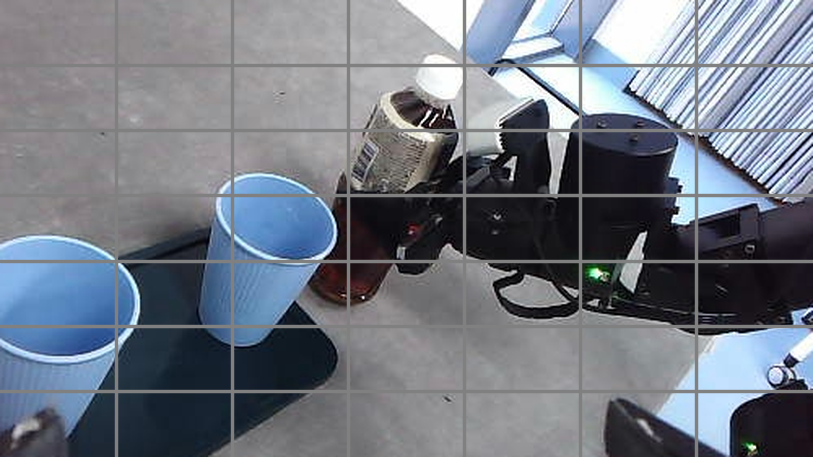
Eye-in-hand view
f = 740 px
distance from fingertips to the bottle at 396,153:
16.4 inches
